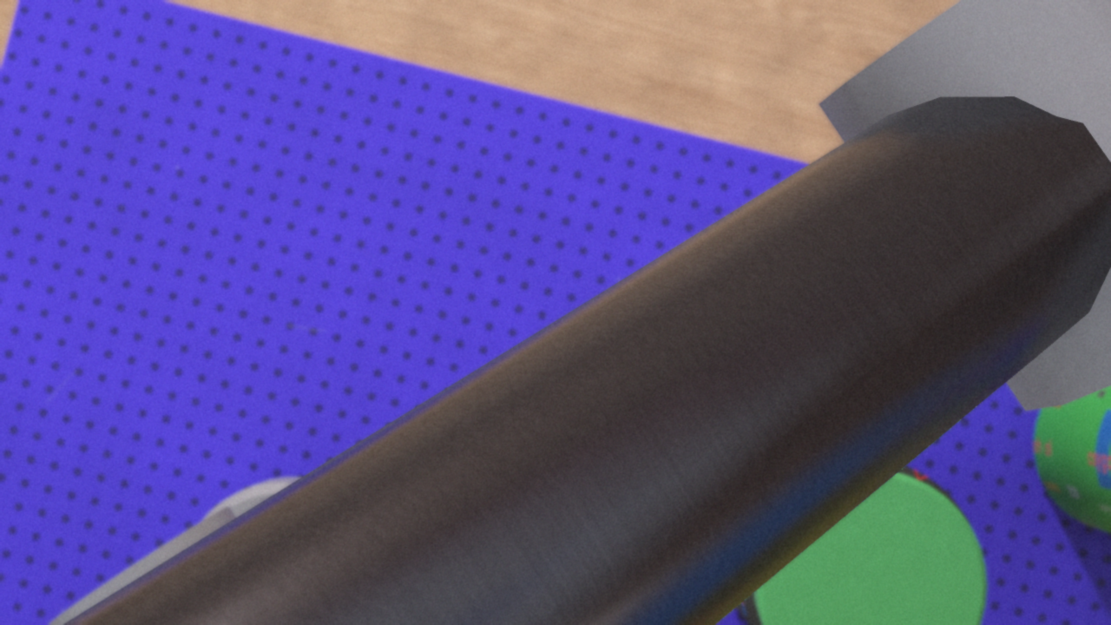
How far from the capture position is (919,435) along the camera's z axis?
234 millimetres

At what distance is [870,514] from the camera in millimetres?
542

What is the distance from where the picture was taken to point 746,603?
56.0 centimetres

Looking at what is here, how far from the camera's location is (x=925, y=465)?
65.0 cm

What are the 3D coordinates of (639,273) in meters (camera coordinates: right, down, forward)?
(0.013, -0.006, 0.234)

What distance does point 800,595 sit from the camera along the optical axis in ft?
1.775

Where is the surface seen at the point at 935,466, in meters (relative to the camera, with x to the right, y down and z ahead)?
(0.162, 0.066, 0.650)

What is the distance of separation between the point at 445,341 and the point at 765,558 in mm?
446

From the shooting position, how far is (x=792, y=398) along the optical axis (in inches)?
8.38

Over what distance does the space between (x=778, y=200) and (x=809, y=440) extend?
0.045m

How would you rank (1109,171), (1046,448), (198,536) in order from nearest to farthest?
(1109,171)
(198,536)
(1046,448)

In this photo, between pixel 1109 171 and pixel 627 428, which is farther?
pixel 1109 171

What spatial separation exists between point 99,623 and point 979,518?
1.741 feet

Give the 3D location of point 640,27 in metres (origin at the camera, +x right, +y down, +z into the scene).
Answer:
(0.090, -0.301, 1.606)

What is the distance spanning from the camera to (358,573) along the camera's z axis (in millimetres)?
179

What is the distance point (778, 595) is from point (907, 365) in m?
0.329

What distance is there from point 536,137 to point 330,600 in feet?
1.606

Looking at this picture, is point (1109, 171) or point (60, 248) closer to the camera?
point (1109, 171)

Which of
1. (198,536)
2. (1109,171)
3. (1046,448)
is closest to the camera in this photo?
(1109,171)

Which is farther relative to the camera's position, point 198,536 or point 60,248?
point 60,248

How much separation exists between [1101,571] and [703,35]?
1.041 metres

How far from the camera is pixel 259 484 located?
0.621 metres

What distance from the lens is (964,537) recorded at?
541mm
